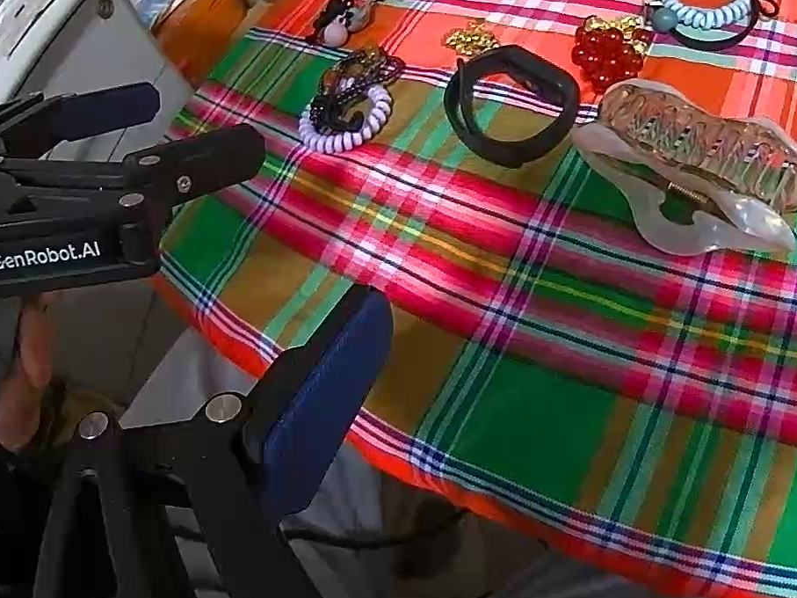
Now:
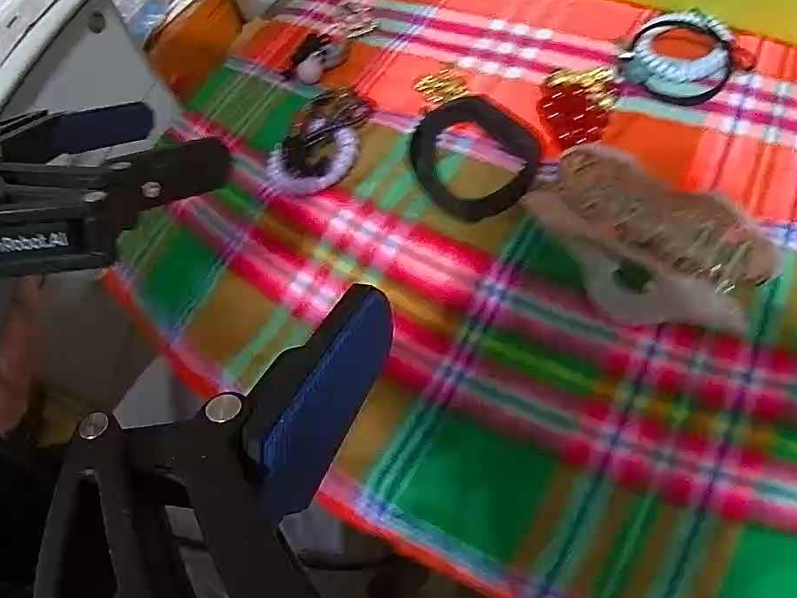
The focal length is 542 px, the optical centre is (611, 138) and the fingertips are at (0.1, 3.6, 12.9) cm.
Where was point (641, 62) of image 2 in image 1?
[670, 10]
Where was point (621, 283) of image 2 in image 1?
[668, 216]
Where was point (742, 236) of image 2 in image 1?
[786, 161]
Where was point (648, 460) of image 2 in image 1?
[706, 388]
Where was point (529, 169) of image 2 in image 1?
[568, 112]
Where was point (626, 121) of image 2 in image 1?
[659, 65]
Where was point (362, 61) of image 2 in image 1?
[387, 22]
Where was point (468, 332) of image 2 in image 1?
[517, 274]
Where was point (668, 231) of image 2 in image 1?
[716, 156]
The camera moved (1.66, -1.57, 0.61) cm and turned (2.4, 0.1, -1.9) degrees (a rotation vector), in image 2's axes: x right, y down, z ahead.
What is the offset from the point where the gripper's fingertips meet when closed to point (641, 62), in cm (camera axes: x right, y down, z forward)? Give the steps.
Same point in image 1: (670, 10)
Lens distortion: small
Without the rotation = (670, 10) rotated by (-2.4, -0.1, 1.9) degrees = (672, 36)
Shift in x = 672 - 641 = 31 px
Pixels from centre = 672 - 611 = 61 px
Depth = (focal length * move right - pixels from centre * move ahead) / shift = (542 * 1.66 - 61 * 0.61) / 31 = (899.72 - 37.21) / 31 = 862.51 / 31 = 27.8 cm
Right of the camera = (x - centre x) * depth / focal length = (641 - 611) * 27.8 / 542 = 1.5 cm
Down from the camera = (y - centre y) * depth / focal length = (62 - 138) * 27.8 / 542 = -3.9 cm
Offset = (right, down, depth) - fingertips = (1.5, -3.9, 27.8) - (0.1, 3.6, 12.9) = (1.4, -7.5, 14.9) cm
If I closed now, would that point be between the fingertips? no
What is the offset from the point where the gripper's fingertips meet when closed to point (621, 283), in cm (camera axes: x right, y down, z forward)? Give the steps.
Same point in image 1: (668, 216)
Lens distortion: small
Without the rotation = (668, 216) rotated by (-2.4, -0.1, 1.9) degrees = (664, 241)
Shift in x = 664 - 621 = 43 px
Pixels from centre = 664 - 611 = 53 px
Depth = (focal length * move right - pixels from centre * move ahead) / shift = (542 * 1.66 - 53 * 0.61) / 43 = (899.72 - 32.33) / 43 = 867.39 / 43 = 20.2 cm
Right of the camera = (x - centre x) * depth / focal length = (621 - 611) * 20.2 / 542 = 0.4 cm
Down from the camera = (y - centre y) * depth / focal length = (283 - 138) * 20.2 / 542 = 5.4 cm
Offset = (right, down, depth) - fingertips = (0.4, 5.4, 20.2) - (0.1, 3.6, 12.9) = (0.3, 1.8, 7.3) cm
If I closed now, would that point be between the fingertips? no
